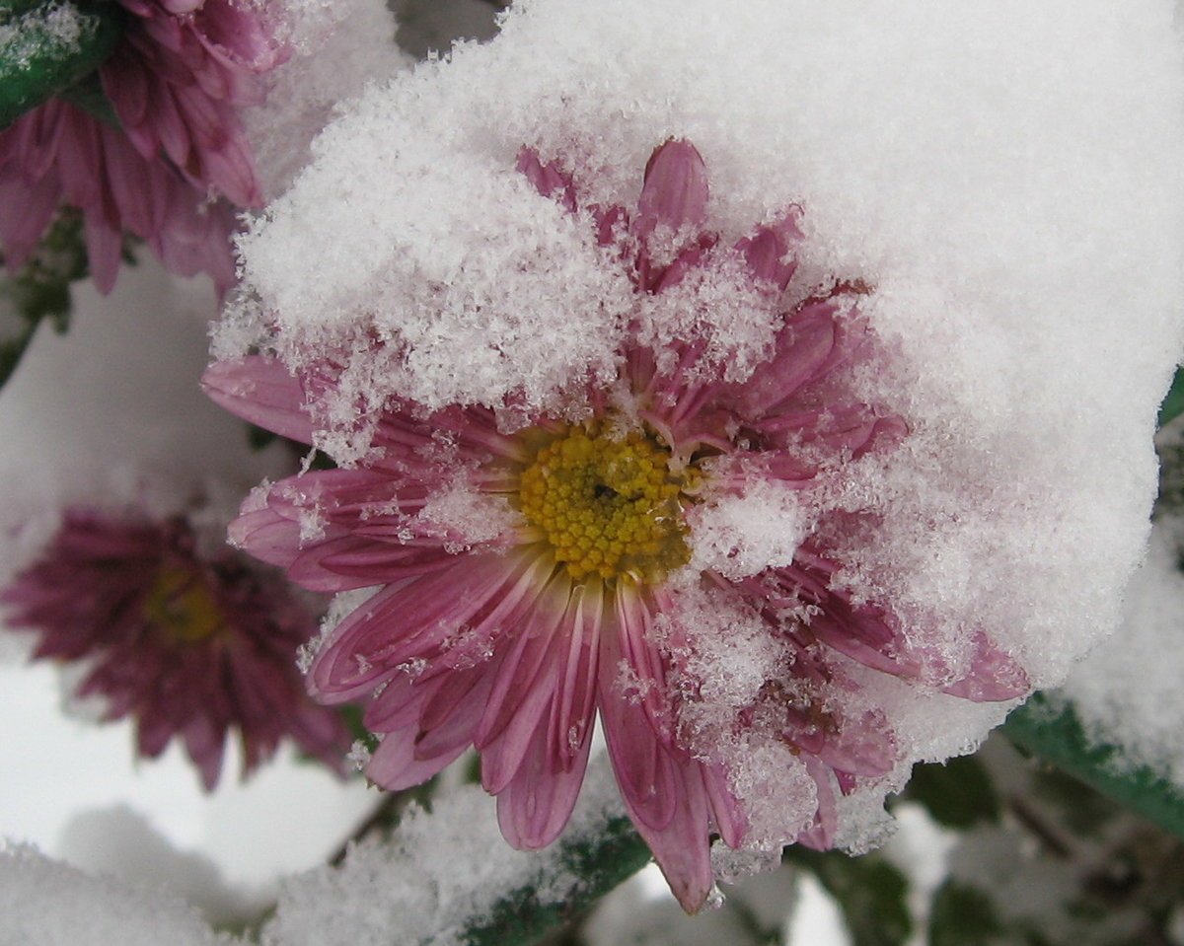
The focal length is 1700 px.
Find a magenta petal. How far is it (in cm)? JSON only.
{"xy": [404, 626], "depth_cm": 12.9}
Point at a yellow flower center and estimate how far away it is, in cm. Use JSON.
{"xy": [608, 504], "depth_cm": 13.8}
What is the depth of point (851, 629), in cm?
12.1
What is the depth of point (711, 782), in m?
0.125
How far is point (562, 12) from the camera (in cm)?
12.7
